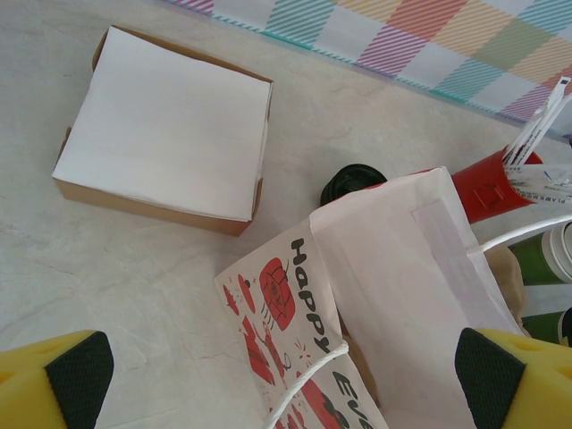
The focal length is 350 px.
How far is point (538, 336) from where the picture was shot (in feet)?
1.586

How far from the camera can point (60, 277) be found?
36.4cm

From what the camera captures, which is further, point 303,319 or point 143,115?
point 143,115

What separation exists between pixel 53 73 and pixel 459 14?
58.2 cm

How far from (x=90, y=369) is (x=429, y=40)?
26.22 inches

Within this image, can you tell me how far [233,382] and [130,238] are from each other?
0.201 metres

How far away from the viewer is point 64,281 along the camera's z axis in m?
0.364

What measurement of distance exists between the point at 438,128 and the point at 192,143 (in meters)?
0.466

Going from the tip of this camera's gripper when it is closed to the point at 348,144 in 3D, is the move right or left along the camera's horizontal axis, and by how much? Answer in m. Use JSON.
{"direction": "right", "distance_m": 0.105}

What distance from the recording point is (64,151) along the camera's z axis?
1.138ft

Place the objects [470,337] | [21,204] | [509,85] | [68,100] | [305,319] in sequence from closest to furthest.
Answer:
[470,337]
[305,319]
[21,204]
[68,100]
[509,85]

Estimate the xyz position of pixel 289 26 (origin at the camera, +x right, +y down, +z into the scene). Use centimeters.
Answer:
(1.3, -31.0, 57.0)

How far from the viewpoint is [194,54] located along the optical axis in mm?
440

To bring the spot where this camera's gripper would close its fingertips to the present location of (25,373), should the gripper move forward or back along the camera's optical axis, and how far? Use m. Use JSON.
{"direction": "back", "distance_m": 0.025}

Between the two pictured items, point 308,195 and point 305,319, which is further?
point 308,195

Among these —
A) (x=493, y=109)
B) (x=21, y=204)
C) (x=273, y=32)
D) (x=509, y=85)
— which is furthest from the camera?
(x=493, y=109)

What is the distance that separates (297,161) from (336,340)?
14.02 inches

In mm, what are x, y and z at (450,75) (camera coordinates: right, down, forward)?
(319, -263, 653)

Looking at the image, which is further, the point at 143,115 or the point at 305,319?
the point at 143,115

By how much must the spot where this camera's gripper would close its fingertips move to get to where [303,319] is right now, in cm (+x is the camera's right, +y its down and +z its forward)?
(1.3, 2.9, 12.5)

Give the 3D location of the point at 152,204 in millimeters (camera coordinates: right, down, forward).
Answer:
(-135, -12, 369)

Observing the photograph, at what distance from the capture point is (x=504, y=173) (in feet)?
1.603

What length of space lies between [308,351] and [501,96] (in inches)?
28.11

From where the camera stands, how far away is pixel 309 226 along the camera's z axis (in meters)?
0.188

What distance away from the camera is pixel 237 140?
16.68 inches

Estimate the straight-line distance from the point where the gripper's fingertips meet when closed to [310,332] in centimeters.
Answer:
12.7

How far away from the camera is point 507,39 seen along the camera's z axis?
22.57 inches
